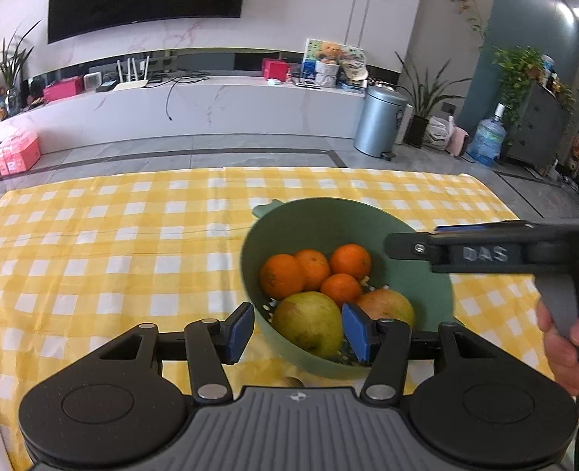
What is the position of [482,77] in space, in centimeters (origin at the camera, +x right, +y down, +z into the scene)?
(168.2, -140.0, 180.0)

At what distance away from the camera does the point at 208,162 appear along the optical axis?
51.16 inches

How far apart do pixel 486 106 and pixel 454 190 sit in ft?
7.59

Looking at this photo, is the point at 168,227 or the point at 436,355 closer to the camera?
the point at 436,355

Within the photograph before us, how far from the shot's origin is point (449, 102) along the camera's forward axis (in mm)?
1973

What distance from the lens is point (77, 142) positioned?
1279 mm

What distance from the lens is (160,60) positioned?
1.34 meters

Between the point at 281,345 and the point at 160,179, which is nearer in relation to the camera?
the point at 281,345

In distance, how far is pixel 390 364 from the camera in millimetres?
69

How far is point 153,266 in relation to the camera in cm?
30.3

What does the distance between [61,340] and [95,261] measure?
0.11 m

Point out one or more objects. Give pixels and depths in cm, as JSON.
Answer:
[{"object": "white TV bench", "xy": [219, 103], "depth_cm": 141.8}, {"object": "grey bin", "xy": [379, 122], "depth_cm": 147.5}, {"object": "green strainer bowl", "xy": [327, 225], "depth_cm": 31.7}]

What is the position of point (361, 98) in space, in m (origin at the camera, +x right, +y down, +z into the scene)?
(0.438, -0.842, 1.577)

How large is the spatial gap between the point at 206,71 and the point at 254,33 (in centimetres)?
37.8

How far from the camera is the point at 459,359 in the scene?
0.06 metres

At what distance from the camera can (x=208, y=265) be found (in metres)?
0.32

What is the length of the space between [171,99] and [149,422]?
1.61m

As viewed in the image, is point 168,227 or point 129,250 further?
point 168,227
